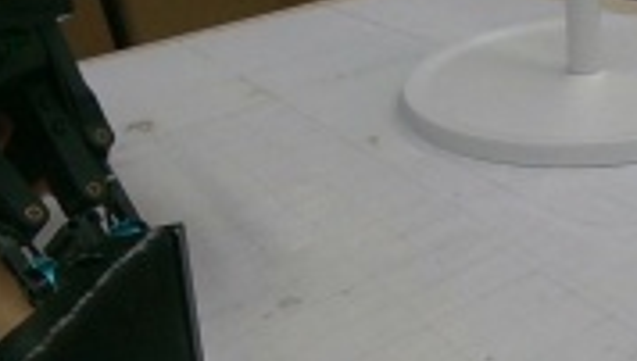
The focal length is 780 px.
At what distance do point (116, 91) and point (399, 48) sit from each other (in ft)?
0.651

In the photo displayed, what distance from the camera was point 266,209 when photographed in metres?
0.367

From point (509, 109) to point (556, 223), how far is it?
0.342ft

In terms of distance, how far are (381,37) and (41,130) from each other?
0.351 m

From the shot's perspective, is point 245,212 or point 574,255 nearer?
point 574,255

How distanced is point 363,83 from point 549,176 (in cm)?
19.5

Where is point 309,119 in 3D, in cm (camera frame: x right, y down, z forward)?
(-0.3, -3.5, 46.6)

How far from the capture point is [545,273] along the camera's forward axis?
0.269 metres

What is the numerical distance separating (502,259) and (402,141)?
0.445 feet

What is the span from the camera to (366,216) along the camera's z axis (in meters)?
0.339

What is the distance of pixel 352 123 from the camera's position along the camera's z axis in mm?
445

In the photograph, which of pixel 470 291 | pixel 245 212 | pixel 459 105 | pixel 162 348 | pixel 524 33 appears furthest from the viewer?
pixel 524 33

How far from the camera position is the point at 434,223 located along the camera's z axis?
32.1cm

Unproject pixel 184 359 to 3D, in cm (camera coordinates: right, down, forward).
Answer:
(-1.4, 2.0, 9.0)

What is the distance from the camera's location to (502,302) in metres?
0.260

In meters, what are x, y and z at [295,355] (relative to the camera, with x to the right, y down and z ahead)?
(-0.007, 0.057, 0.259)

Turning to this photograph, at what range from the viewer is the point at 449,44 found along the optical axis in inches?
21.86

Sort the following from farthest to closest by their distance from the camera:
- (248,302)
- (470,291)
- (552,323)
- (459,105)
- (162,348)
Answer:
1. (459,105)
2. (248,302)
3. (470,291)
4. (552,323)
5. (162,348)

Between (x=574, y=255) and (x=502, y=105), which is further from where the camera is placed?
(x=502, y=105)

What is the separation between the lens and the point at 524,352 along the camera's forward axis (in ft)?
0.769

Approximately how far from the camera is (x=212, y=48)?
64.9 cm

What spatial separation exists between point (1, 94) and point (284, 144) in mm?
167

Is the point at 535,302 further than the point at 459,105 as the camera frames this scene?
No
